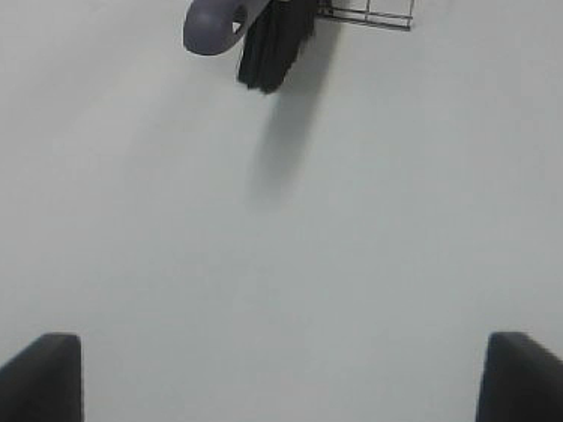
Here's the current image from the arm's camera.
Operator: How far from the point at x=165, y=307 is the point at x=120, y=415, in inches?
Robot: 2.7 inches.
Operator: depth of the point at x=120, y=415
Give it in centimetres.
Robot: 38.9 centimetres.
